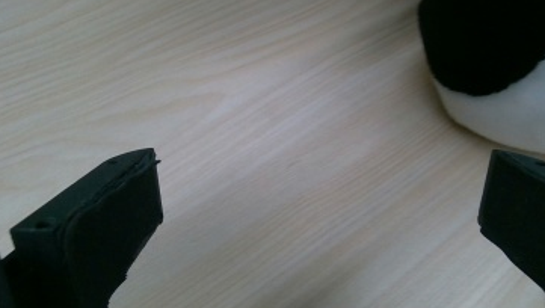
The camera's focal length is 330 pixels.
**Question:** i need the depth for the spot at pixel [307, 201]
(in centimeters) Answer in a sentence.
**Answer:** The z-distance from the camera to the spot at pixel [307, 201] is 16.3 cm.

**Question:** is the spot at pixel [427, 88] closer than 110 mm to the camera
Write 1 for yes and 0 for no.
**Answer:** 0

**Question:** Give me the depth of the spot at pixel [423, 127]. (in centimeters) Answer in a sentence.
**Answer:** The camera is separated from the spot at pixel [423, 127] by 18.4 cm.

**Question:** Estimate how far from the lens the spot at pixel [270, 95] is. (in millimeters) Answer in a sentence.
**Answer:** From the viewpoint of this photo, the spot at pixel [270, 95] is 191 mm away.

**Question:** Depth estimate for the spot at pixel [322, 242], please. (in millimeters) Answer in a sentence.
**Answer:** In camera coordinates, the spot at pixel [322, 242] has a depth of 154 mm.

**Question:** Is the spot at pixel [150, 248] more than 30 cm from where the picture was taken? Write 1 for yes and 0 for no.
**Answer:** 0

